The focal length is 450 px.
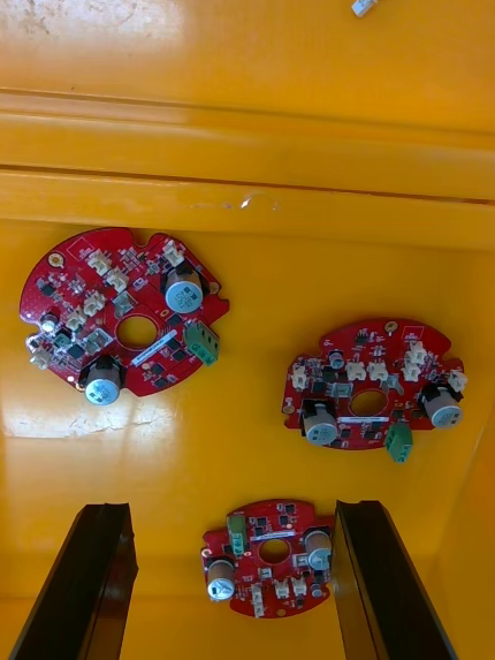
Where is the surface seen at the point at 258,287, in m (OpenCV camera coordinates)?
(0.005, -0.020, 0.216)

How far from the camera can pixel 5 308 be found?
0.211 m

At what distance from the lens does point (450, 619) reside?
0.990ft

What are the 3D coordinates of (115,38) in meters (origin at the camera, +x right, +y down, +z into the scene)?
(-0.051, -0.113, 0.167)

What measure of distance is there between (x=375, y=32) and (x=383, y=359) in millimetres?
143

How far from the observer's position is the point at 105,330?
0.211 metres

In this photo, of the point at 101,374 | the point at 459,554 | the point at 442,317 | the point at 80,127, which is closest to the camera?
the point at 80,127

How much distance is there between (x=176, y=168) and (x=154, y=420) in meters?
0.155

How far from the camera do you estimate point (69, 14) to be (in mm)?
162

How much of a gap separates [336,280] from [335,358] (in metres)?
0.038

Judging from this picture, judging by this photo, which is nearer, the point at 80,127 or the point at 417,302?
the point at 80,127

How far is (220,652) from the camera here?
0.294 meters

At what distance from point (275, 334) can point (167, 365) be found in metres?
0.057

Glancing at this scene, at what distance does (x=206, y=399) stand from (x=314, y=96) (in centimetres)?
15.5

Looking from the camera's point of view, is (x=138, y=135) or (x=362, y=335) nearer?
(x=138, y=135)

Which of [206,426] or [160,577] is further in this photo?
[160,577]

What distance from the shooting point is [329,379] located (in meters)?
0.230

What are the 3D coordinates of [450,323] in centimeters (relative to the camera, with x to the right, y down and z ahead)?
(10.4, -0.4, 23.4)

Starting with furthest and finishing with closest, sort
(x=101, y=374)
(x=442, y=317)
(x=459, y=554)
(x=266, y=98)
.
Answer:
(x=459, y=554) > (x=442, y=317) > (x=101, y=374) > (x=266, y=98)

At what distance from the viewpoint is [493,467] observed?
0.261m

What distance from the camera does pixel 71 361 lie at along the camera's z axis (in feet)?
0.712

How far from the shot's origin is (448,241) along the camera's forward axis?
14.6 centimetres

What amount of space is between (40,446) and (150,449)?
6.0cm
